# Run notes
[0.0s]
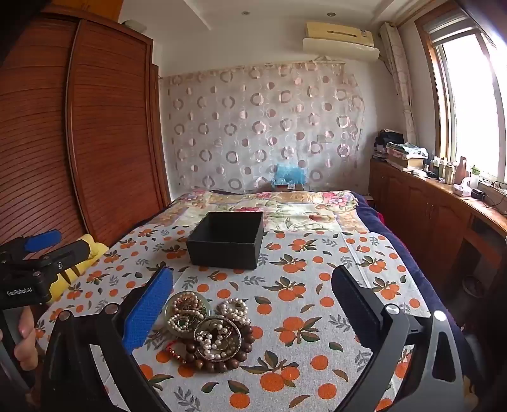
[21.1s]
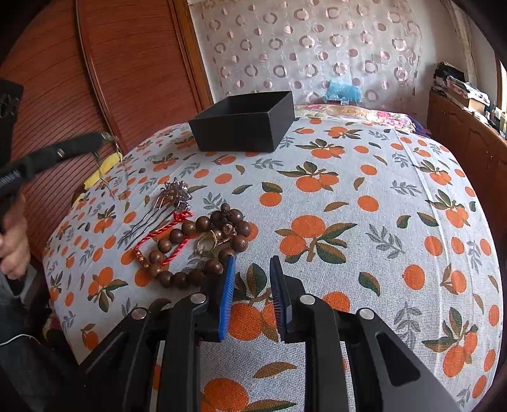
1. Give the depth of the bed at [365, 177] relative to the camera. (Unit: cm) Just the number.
18
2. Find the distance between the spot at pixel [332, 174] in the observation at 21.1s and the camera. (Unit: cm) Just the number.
19
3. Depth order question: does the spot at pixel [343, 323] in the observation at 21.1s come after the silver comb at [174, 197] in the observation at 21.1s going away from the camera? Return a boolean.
false
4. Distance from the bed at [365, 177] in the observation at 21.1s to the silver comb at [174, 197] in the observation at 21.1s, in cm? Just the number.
21
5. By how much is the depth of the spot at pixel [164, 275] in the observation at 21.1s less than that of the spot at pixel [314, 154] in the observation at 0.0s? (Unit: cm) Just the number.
188
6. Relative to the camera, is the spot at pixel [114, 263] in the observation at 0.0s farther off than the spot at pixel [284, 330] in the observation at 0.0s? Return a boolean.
true
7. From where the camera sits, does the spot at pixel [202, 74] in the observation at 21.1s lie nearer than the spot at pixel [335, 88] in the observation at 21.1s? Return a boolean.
false
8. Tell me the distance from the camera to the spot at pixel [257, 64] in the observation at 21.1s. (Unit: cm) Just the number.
163
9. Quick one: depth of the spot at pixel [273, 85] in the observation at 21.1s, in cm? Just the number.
177
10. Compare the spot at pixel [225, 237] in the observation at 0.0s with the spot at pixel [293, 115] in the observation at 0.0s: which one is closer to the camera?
spot at pixel [225, 237] in the observation at 0.0s
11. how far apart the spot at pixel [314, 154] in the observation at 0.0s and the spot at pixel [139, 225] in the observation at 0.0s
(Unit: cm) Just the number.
183
